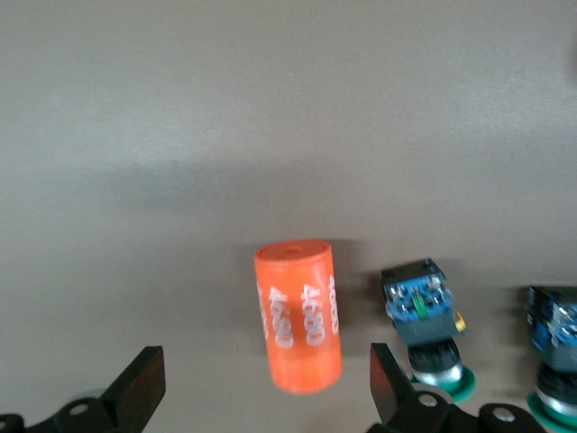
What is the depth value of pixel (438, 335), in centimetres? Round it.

20 centimetres

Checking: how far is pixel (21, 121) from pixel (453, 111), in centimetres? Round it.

29 centimetres

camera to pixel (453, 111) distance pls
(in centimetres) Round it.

20 centimetres

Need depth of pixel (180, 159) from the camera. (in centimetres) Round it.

23 centimetres

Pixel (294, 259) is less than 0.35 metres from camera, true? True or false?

True

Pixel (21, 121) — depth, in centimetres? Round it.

24 centimetres

